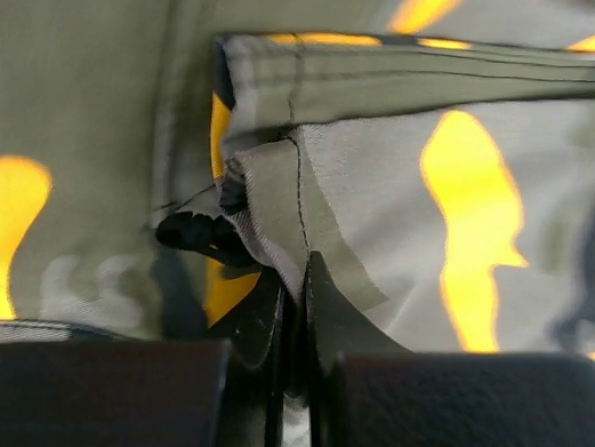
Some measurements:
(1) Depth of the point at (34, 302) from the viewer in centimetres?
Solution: The depth is 15 cm.
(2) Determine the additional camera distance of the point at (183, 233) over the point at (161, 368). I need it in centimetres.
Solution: by 12 cm
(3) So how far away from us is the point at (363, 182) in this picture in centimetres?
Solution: That's 17 cm.
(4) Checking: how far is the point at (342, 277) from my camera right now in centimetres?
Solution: About 17 cm.
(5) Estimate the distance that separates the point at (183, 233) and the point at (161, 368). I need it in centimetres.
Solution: ~12 cm
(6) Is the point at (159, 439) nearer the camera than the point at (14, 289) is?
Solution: Yes
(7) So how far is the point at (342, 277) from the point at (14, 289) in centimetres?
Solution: Just about 11 cm.
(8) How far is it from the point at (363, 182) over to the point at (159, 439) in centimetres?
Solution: Close to 14 cm.
